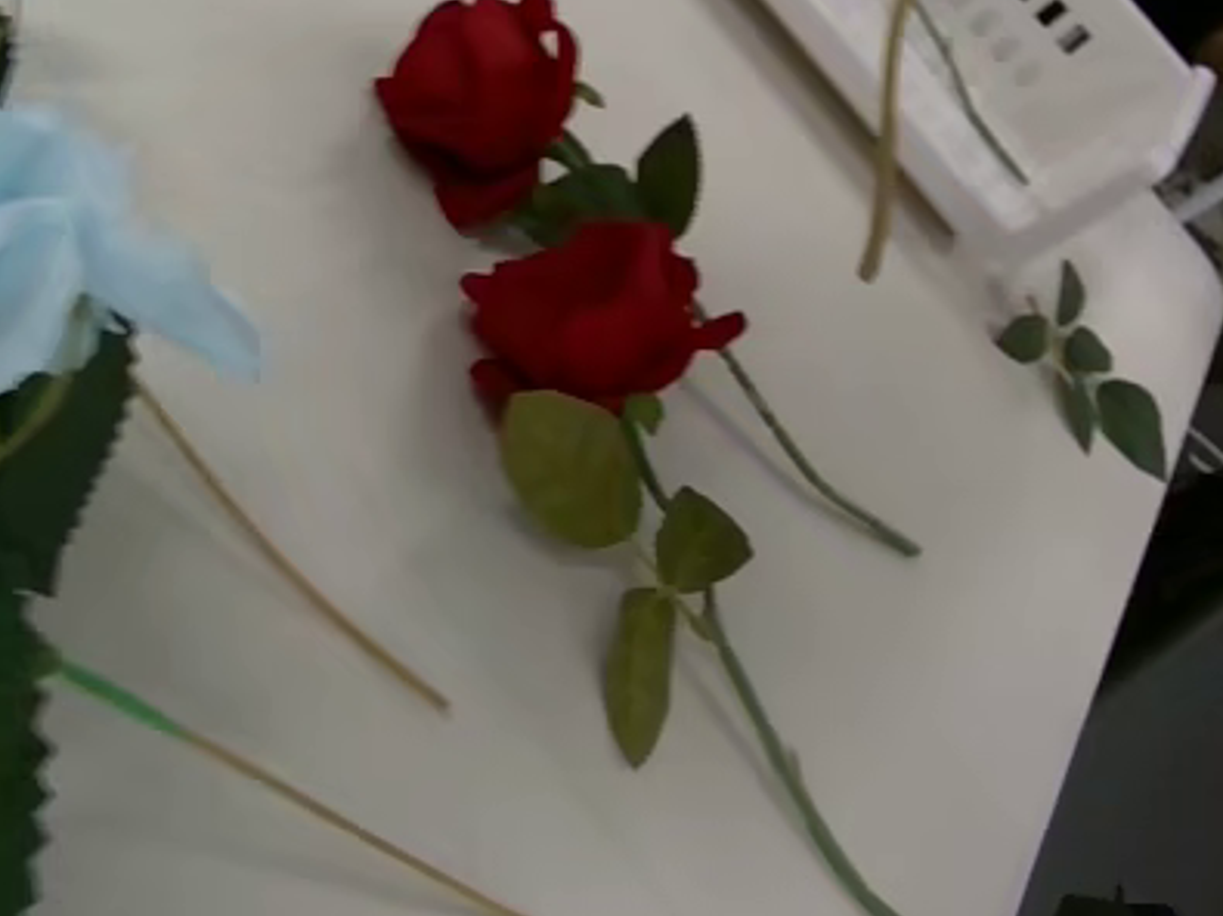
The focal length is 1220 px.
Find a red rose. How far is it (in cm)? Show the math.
Location: (478, 103)
Opposite edges: (441, 8), (538, 180)
Size in pixels = sqrt((538 - 441)^2 + (180 - 8)^2) = 197 px
Physical size: about 7.4 cm
Depth = focal length * physical size / size in pixels = 1220 * 7.4 / 197 = 45.8 cm
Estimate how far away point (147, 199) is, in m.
0.391
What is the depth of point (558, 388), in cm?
39.9
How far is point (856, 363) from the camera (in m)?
0.593
